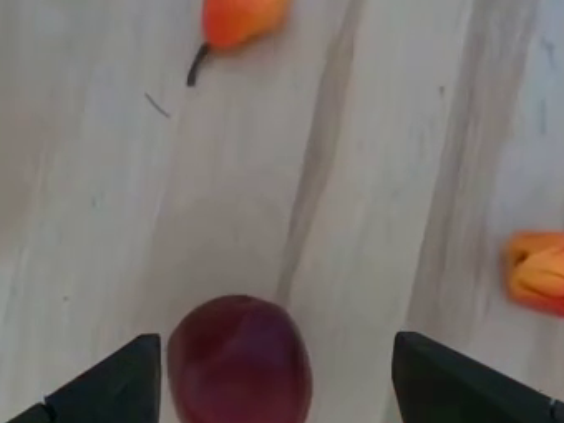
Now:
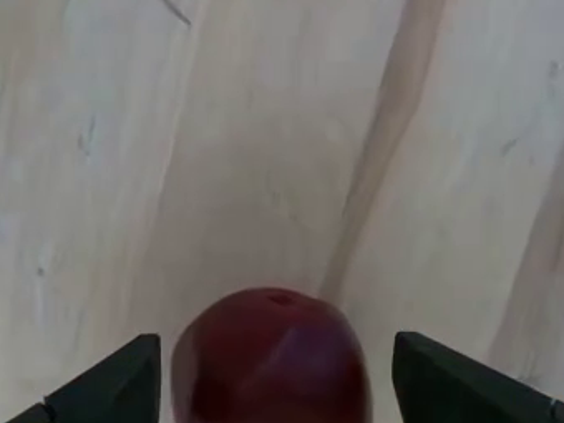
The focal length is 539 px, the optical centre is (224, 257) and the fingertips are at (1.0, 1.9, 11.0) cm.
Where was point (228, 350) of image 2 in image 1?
[205, 333]
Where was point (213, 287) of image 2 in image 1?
[194, 300]
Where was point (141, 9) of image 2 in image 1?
[135, 109]
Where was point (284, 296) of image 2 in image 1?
[245, 298]
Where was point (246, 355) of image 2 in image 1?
[218, 335]
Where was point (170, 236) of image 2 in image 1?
[160, 266]
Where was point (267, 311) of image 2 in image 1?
[232, 307]
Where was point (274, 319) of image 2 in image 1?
[236, 311]
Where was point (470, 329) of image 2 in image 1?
[385, 321]
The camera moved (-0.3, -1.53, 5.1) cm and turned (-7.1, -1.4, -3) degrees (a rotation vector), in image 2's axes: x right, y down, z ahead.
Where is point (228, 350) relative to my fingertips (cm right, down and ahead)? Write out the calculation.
Same point in image 1: (205, 333)
Lens distortion: small
Corrected for the turn = (205, 333) rotated by (7.1, 1.4, 3) degrees = (216, 265)
Parallax in y = 265 - 350 = -85 px
Pixels from centre = 265 - 257 = 8 px
Depth = (focal length · move down - pixels from centre · move ahead) / parallax = (539 · (-1.53) - 8 · 5.1) / (-85) = (-824.67 - 40.8) / (-85) = -865.47 / (-85) = 10.2 cm
Right of the camera = (x - centre x) · depth / focal length = (228 - 224) · 10.2 / 539 = 0.1 cm
Down from the camera = (y - centre y) · depth / focal length = (350 - 257) · 10.2 / 539 = 1.8 cm
From the fingertips = (right, down, depth) - fingertips = (0.1, 1.8, 10.2) - (1.0, 1.9, 11.0) = (-0.9, -0.1, -0.8) cm
Between the fingers? yes
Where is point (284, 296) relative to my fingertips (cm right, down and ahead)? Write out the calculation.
Same point in image 1: (245, 298)
Lens distortion: small
Corrected for the turn = (245, 298) rotated by (7.1, 1.4, 3) degrees = (258, 233)
Parallax in y = 233 - 296 = -63 px
Pixels from centre = 233 - 257 = -24 px
Depth = (focal length · move down - pixels from centre · move ahead) / parallax = (539 · (-1.53) - (-24) · 5.1) / (-63) = (-824.67 - (-122.4)) / (-63) = -702.27 / (-63) = 11.1 cm
Right of the camera = (x - centre x) · depth / focal length = (284 - 224) · 11.1 / 539 = 1.2 cm
Down from the camera = (y - centre y) · depth / focal length = (296 - 257) · 11.1 / 539 = 0.8 cm
From the fingertips = (right, down, depth) - fingertips = (1.2, 0.8, 11.1) - (1.0, 1.9, 11.0) = (0.2, -1.1, 0.1) cm
Between the fingers? maybe
